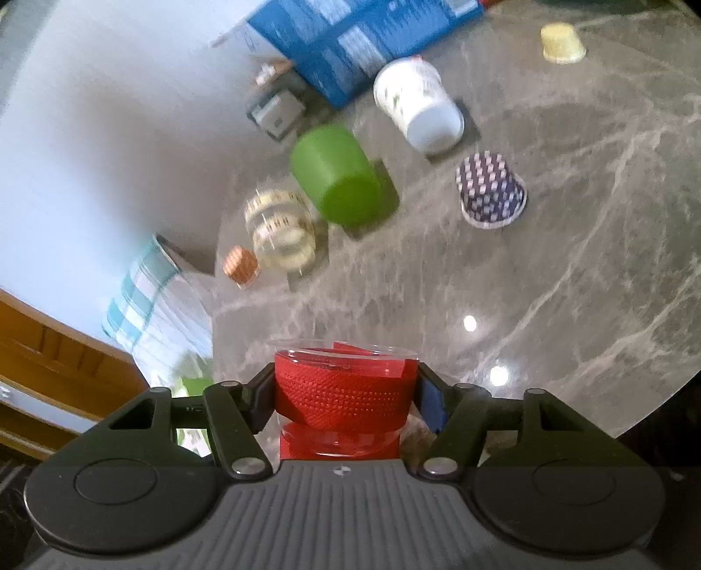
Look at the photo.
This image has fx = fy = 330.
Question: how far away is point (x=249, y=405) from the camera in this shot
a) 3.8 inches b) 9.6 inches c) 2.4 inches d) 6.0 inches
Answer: a

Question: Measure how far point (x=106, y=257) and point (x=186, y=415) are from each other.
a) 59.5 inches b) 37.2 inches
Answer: b

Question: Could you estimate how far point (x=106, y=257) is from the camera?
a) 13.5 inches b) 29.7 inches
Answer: b

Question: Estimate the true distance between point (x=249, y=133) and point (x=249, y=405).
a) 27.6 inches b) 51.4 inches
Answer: a

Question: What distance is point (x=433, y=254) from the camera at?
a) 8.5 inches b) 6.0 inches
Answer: a

